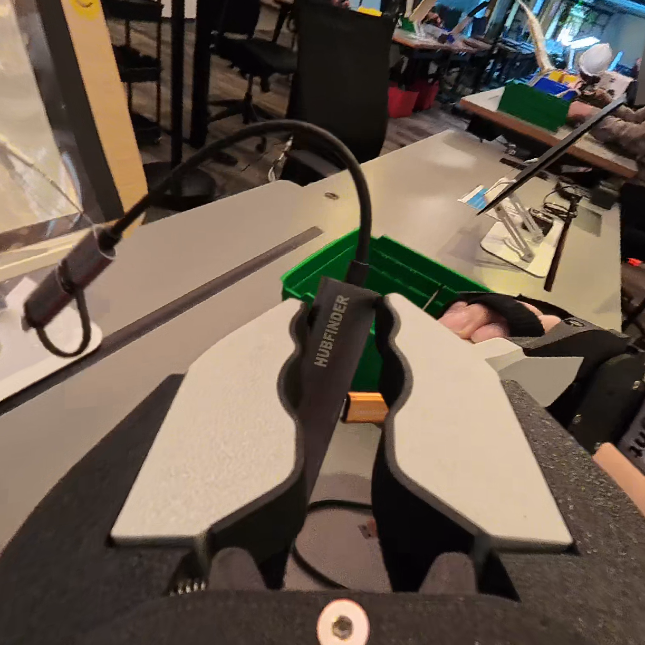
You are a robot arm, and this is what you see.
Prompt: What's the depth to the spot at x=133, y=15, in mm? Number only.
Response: 2043

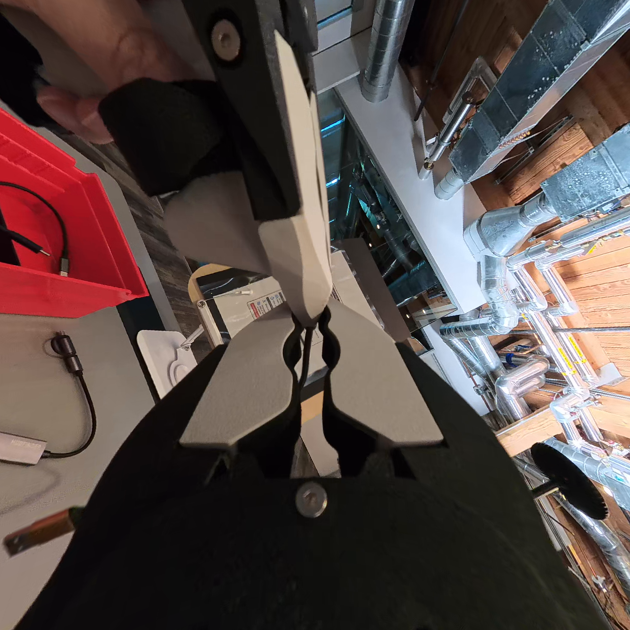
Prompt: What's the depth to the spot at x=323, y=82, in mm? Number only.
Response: 2878

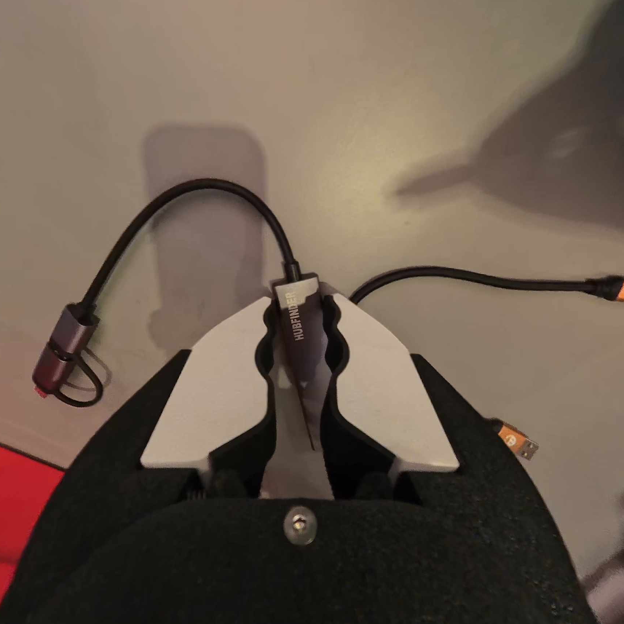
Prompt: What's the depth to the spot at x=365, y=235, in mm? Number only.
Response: 136

